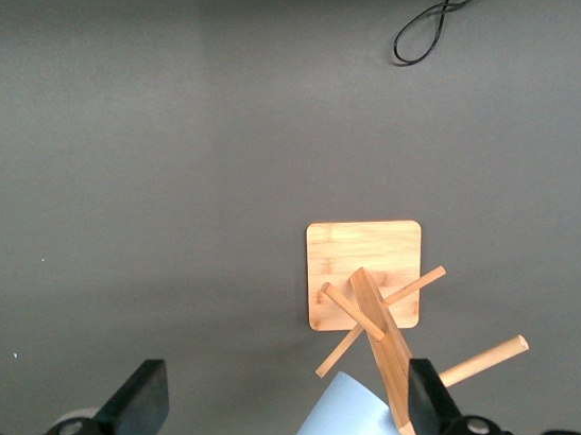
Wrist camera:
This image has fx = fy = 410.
The cup @ (346, 434) lies at roughly 28.1 cm from the camera.
The depth of the spot at pixel (398, 222) is 56.6 cm.
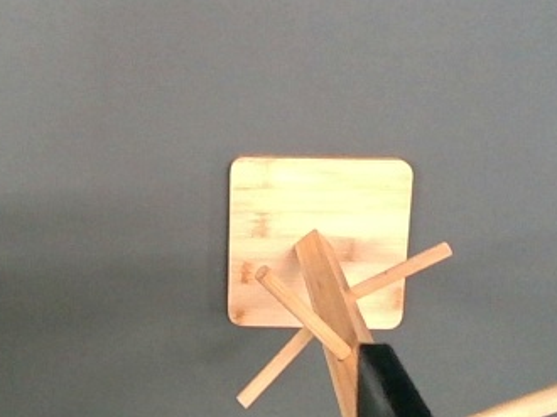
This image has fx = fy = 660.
The spot at pixel (515, 281) lies at roughly 63.9 cm from the camera.
The depth of the wooden rack @ (321, 260) is 53.5 cm.
